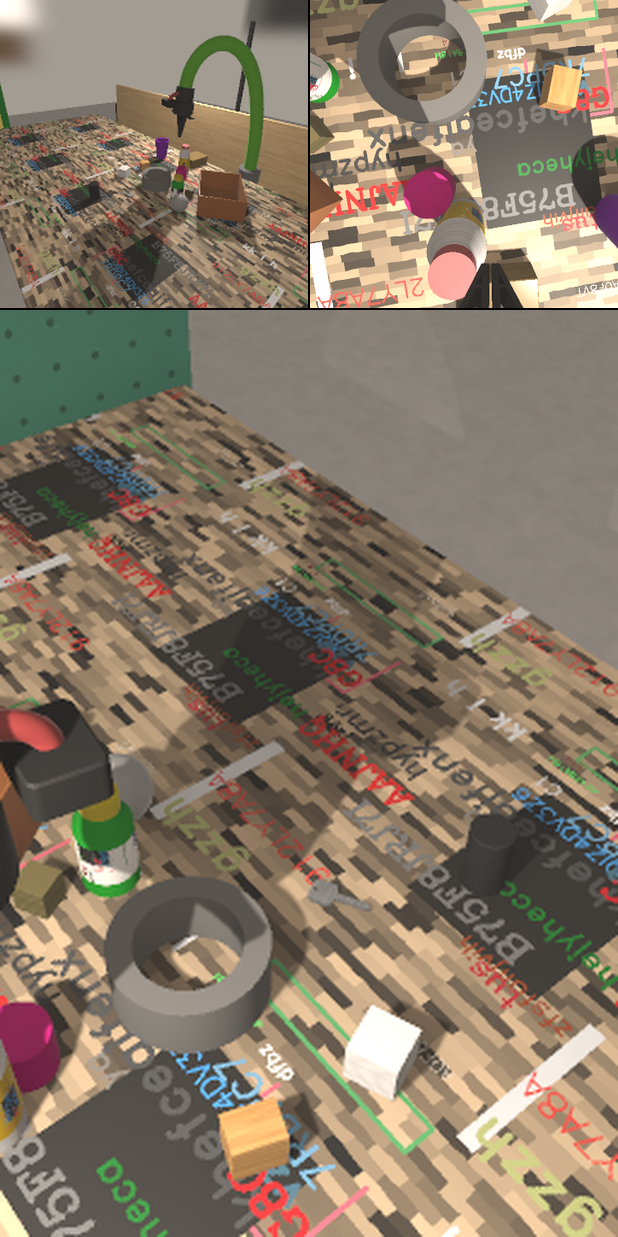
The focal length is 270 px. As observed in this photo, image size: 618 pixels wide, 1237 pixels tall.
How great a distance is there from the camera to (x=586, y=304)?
28.7cm

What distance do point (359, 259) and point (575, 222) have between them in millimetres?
234

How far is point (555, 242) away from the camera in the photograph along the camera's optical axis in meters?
0.285

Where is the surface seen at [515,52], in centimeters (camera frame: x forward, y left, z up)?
(27.9, -5.5, 10.9)

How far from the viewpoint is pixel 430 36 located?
28.2cm

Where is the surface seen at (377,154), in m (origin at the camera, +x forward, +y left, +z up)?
(0.291, 0.090, 0.000)

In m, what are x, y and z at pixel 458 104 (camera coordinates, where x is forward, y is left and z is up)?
(0.236, 0.005, 0.044)

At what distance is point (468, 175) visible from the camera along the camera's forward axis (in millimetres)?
287

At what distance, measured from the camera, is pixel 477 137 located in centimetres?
28.5

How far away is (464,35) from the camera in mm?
233

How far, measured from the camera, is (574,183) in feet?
0.924

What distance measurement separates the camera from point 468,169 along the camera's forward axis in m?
0.287

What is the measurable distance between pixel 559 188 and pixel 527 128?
0.075 m

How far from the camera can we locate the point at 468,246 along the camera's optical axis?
0.185 meters
